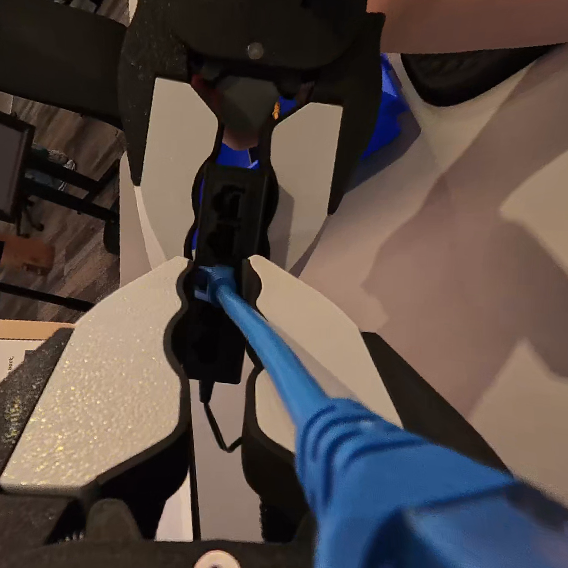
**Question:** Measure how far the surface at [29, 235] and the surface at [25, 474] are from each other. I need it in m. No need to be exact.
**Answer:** Roughly 4.29m

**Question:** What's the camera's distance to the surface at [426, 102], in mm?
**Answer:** Roughly 427mm

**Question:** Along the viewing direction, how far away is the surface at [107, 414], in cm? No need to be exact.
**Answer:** Roughly 7cm

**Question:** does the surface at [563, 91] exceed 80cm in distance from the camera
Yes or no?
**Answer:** No

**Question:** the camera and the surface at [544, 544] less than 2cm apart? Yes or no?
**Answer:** No

